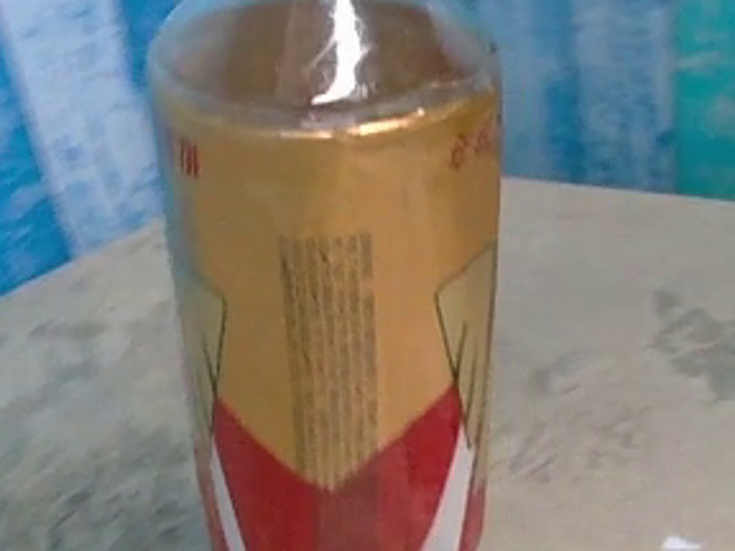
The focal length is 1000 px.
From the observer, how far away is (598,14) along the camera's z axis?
0.720 m

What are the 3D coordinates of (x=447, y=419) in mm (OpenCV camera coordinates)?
(18, 32, 219)

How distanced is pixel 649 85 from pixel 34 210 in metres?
0.434

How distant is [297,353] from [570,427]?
0.857ft

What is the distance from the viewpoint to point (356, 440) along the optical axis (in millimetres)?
210

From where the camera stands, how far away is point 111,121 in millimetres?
737

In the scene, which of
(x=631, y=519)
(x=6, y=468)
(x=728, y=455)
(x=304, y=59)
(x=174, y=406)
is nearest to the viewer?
(x=304, y=59)

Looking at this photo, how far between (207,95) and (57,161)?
0.557 m

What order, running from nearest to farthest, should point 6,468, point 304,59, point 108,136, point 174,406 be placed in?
point 304,59 → point 6,468 → point 174,406 → point 108,136

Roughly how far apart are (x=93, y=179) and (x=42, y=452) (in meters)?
0.297

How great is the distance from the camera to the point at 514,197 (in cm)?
70.3

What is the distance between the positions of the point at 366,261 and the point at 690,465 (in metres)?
0.255

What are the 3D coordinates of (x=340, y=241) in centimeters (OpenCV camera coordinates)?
(-0.4, -0.6, 18.5)

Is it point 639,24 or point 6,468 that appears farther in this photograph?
point 639,24

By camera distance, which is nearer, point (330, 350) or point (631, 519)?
point (330, 350)

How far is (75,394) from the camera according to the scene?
0.523 m

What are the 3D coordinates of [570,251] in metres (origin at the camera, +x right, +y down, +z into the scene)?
(0.125, -0.014, 0.606)

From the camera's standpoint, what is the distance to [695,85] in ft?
2.280

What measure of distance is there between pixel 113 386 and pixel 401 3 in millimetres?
384

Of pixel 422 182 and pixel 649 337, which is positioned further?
pixel 649 337

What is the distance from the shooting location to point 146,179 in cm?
76.6

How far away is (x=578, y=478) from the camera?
0.396m

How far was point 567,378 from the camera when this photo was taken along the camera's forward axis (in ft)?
1.545
